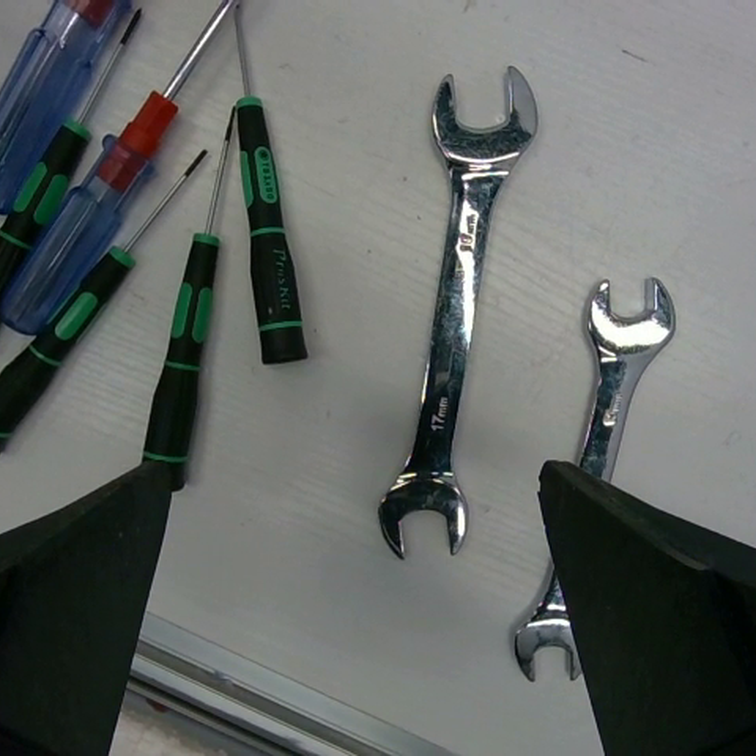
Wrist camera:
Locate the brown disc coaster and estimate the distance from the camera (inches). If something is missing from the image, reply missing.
missing
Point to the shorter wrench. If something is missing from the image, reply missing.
[611, 426]
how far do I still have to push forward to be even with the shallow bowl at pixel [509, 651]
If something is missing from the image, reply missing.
missing
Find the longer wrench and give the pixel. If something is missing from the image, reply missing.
[454, 315]
